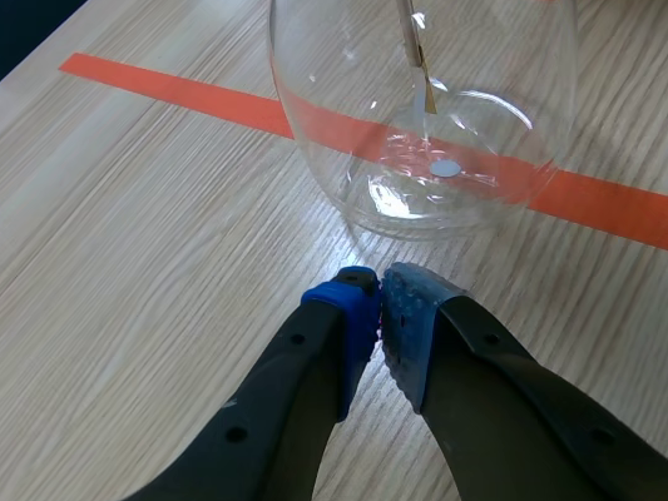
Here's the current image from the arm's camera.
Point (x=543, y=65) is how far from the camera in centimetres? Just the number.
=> 20.8
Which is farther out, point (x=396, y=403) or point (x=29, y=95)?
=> point (x=29, y=95)
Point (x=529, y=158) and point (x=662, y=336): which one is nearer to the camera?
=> point (x=662, y=336)
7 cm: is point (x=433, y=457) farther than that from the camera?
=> yes
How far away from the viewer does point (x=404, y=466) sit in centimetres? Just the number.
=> 14.2
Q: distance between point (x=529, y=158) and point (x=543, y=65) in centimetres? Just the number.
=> 5.2
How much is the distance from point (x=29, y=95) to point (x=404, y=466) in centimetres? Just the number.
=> 38.2
